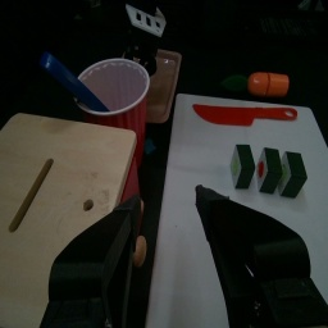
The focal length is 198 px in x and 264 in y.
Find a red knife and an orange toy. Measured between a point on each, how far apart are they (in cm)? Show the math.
Red knife: pixel (244, 115), depth ≈ 35.8 cm
Orange toy: pixel (269, 83), depth ≈ 37.1 cm
Difference in the image plane ≈ 7.3 cm
Depth difference = 37.1 - 35.8 = 1.3 cm
Total distance = √(difference in the image plane² + depth difference²) = √(7.3² + 1.3²) = 7.4 cm
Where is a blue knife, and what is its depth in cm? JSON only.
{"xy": [70, 80], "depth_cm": 19.0}
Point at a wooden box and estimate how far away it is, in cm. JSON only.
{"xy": [64, 166], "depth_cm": 17.2}
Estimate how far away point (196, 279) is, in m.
0.216
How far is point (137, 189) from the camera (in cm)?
21.3
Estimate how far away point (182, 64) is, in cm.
46.2
